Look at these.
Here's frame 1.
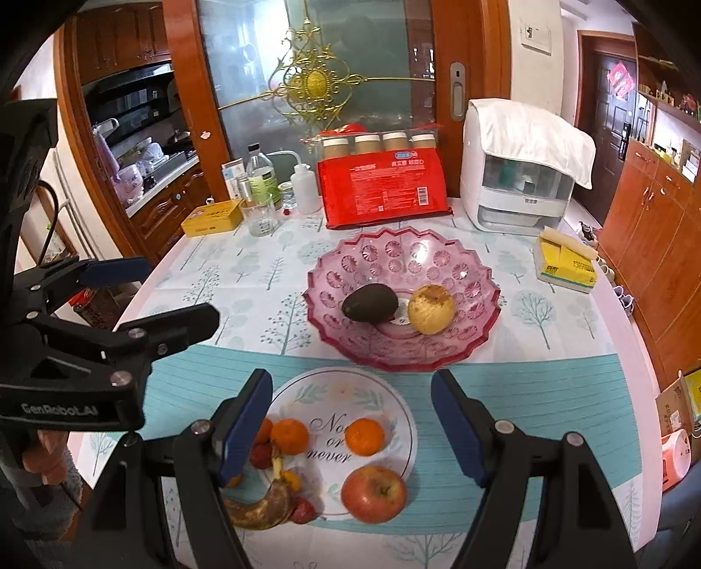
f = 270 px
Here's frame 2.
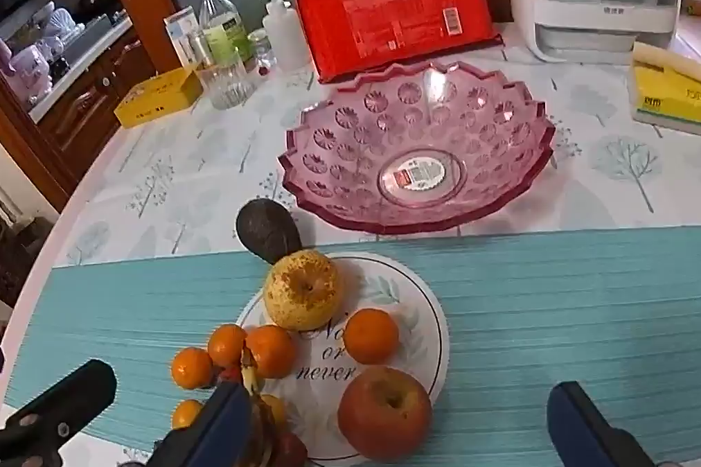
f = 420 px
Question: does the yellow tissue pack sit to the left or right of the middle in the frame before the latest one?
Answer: right

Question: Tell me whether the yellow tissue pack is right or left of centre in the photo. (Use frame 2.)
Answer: left

